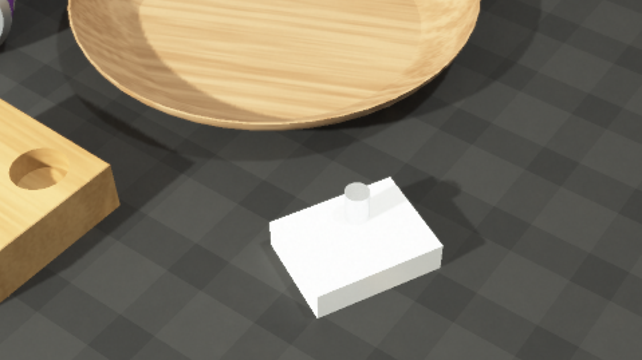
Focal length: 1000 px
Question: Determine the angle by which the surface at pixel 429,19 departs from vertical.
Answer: 62 deg

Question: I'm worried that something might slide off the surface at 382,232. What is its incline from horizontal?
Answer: 0 deg

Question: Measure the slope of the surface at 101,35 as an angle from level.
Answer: 35 deg

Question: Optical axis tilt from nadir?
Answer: 44 deg

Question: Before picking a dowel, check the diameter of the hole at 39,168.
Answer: 1 inch

